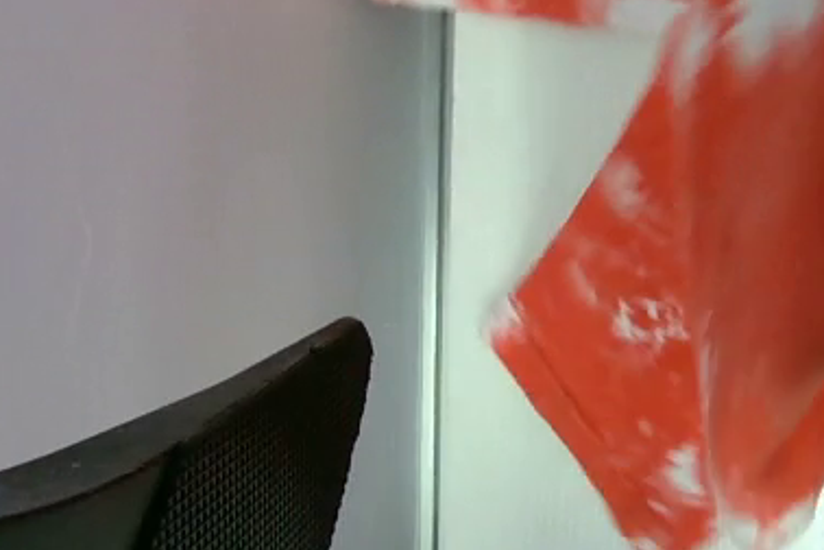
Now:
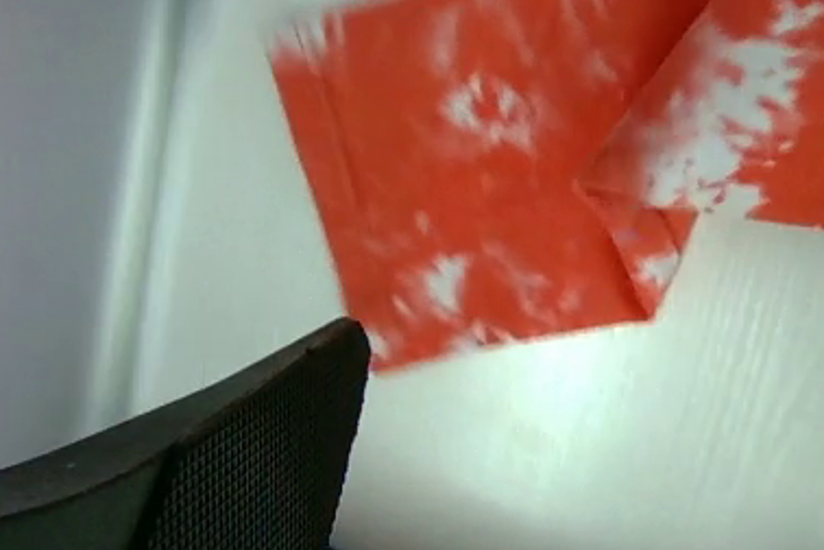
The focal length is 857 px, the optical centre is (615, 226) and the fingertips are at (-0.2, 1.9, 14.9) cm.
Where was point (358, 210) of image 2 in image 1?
[596, 437]
